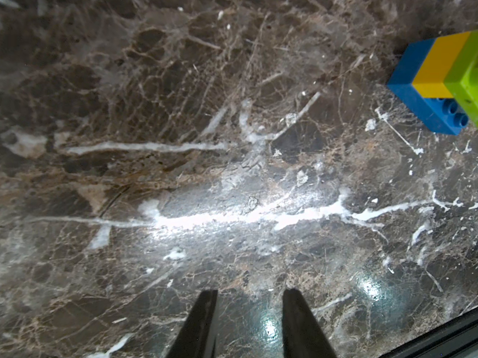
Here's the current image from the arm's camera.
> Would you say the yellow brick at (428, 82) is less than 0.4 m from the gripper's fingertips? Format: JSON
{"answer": true}
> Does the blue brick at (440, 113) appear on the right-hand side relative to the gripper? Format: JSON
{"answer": true}
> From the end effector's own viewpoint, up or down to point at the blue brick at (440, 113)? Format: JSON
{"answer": "up"}
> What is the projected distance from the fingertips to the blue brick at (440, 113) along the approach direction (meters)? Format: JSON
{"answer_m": 0.103}
